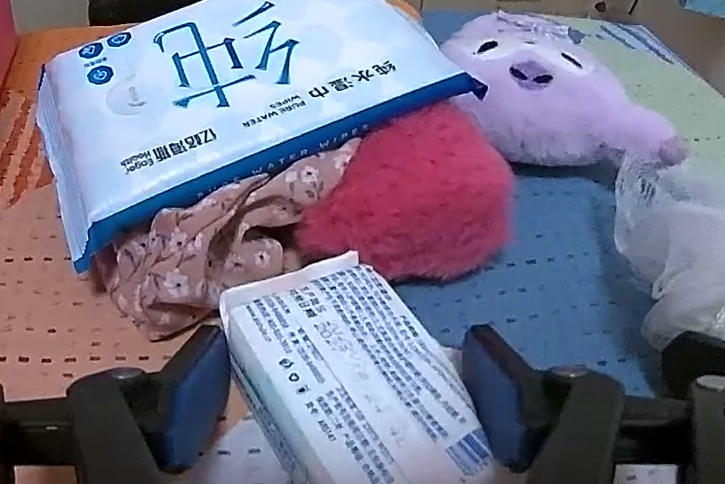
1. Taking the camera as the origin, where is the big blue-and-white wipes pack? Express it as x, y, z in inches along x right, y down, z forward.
-1.0, -1.2, 7.6
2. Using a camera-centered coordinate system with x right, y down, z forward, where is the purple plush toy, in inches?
2.8, -1.1, 8.5
